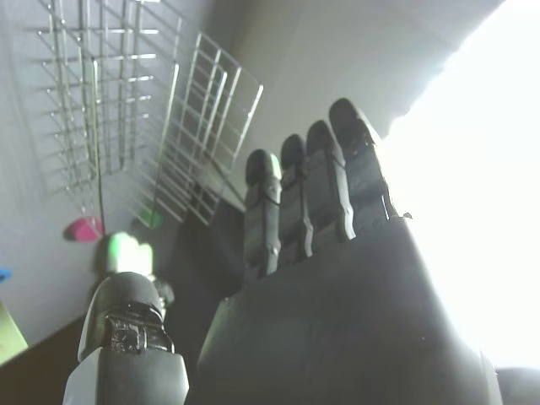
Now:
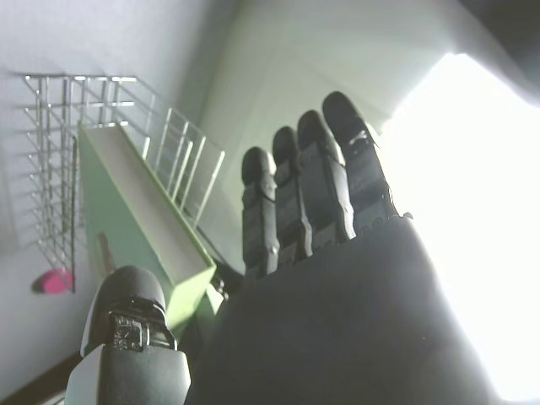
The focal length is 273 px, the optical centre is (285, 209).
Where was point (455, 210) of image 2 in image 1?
[519, 165]
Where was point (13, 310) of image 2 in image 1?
[47, 257]
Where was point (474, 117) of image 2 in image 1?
out of view
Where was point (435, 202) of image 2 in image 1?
[497, 155]
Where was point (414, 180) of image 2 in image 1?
[476, 128]
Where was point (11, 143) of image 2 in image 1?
[26, 73]
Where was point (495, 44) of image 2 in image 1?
out of view
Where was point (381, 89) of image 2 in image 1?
[450, 13]
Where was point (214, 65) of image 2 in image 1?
out of view
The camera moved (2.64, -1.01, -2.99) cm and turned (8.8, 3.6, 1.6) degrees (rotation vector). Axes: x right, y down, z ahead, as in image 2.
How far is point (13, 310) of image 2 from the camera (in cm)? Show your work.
Same point in image 1: (47, 257)
Lens distortion: too large to triangulate
Estimated depth ≈ 38.8 cm
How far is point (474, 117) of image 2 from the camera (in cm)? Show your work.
Same point in image 1: out of view, so can't triangulate
Estimated depth ≈ 33.3 cm
